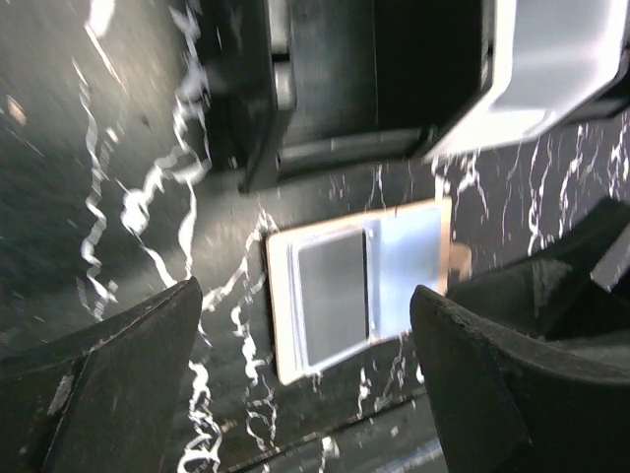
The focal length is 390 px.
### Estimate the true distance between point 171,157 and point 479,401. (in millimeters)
Point 171,157 and point 479,401 sit about 173 millimeters from each other.

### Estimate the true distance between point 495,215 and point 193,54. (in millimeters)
Point 495,215 and point 193,54 sit about 281 millimeters from each other.

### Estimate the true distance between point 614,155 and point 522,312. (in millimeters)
Point 614,155 and point 522,312 sit about 289 millimeters from each other.

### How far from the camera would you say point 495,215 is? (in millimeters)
Measured from the camera, point 495,215 is 343 millimeters away.

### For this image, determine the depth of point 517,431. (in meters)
The distance between the lens and point 517,431 is 0.071 meters.

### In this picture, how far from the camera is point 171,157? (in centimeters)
Point 171,157 lies at roughly 19.6 centimeters from the camera.

